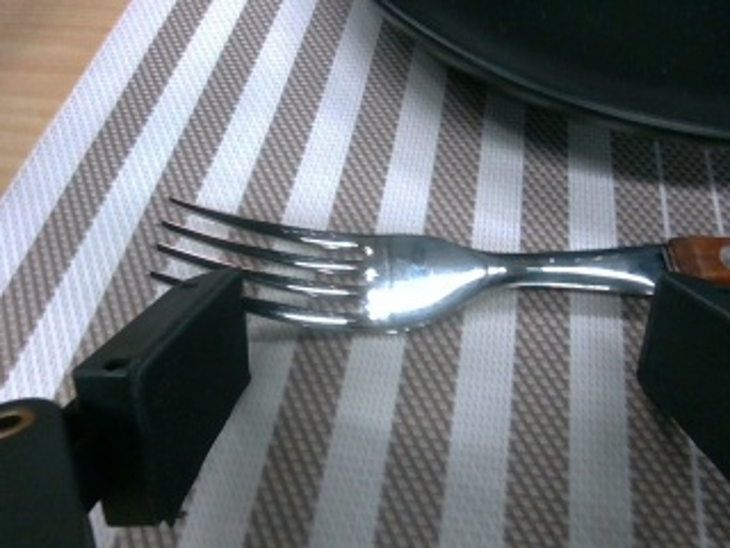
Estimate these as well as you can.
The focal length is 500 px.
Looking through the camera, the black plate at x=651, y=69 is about 126 mm away.
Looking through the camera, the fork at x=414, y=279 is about 108 mm away.
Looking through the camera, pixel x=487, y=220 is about 118 mm away.
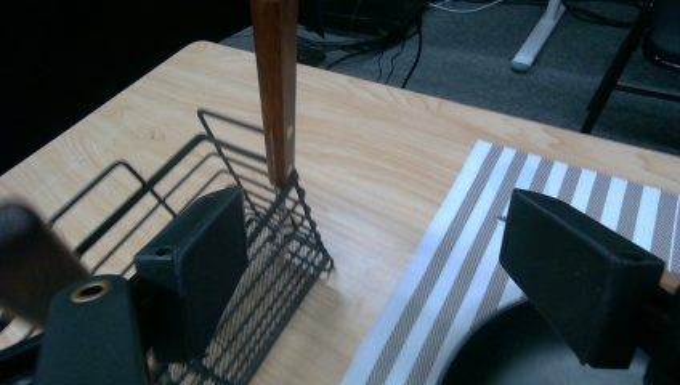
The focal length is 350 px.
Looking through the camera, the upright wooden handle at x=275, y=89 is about 129 mm away.
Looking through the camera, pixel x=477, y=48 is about 1468 mm away.
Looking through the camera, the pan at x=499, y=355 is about 218 mm away.
